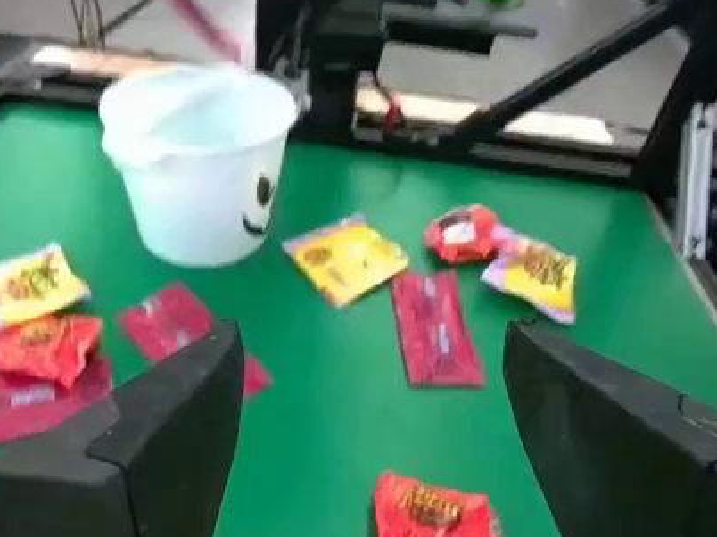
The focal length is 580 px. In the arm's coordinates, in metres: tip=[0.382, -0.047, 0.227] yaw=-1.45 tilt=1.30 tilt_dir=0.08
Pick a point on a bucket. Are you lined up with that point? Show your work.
Bucket: at (198, 159)
Spot straight below the gripper: below the picture
Error right in the picture ~ -0.081 m
Error up in the picture ~ 0.270 m
Picture right, in the arm's axes = (cos(yaw), sin(yaw)) = (cos(-1.45), sin(-1.45)) = (0.121, -0.993)
Picture up, in the arm's axes = (-sin(yaw), cos(yaw)) = (0.993, 0.121)
Move = error right * picture right + error up * picture up = -0.081 * (0.121, -0.993) + 0.270 * (0.993, 0.121) = (0.258, 0.113) m
New position = tip + move = (0.382, -0.047) + (0.258, 0.113) = (0.640, 0.066) m
Length of the move = sqrt(0.258**2 + 0.113**2) = 0.282 m
Lined up (within 0.02 m)? 0.282 >= 0.02, so no
